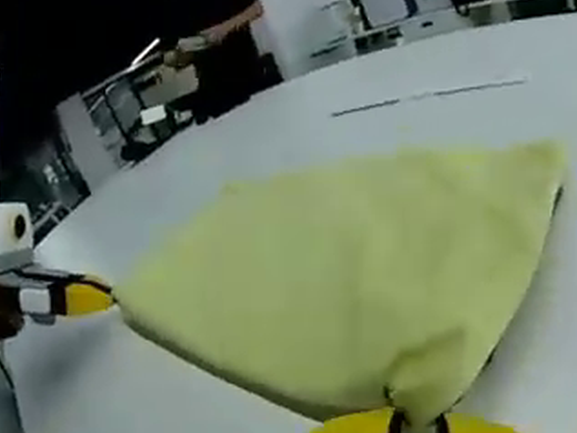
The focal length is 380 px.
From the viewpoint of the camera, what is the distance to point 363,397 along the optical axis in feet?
0.430

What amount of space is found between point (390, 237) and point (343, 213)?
0.197 ft

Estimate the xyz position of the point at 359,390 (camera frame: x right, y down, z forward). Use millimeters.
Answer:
(24, 66, 136)

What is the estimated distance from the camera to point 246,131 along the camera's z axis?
80.5cm

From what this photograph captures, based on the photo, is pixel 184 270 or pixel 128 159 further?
pixel 128 159

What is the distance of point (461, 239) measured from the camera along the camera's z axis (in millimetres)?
181

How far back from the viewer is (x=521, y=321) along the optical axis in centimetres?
13.2

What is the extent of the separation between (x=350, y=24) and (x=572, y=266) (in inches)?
108.38

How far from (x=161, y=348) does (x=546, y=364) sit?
0.241m

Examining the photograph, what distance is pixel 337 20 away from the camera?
8.065 ft

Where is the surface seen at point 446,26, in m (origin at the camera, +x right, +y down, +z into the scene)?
(0.882, -1.185, 2.004)

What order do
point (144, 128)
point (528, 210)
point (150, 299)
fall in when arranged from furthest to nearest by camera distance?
point (144, 128)
point (150, 299)
point (528, 210)

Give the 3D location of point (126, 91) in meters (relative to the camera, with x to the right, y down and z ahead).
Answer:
(-2.822, -1.999, 5.813)

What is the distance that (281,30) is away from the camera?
2.753m

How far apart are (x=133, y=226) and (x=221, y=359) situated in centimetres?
46.6

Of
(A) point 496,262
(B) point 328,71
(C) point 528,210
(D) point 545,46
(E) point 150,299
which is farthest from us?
(B) point 328,71

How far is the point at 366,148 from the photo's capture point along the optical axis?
386 mm

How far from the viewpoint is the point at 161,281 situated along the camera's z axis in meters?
0.329

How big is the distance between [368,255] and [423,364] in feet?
0.321

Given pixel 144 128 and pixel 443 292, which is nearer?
pixel 443 292

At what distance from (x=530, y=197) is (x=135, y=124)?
1.641m

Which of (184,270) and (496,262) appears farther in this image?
(184,270)

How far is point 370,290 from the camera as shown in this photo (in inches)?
7.30
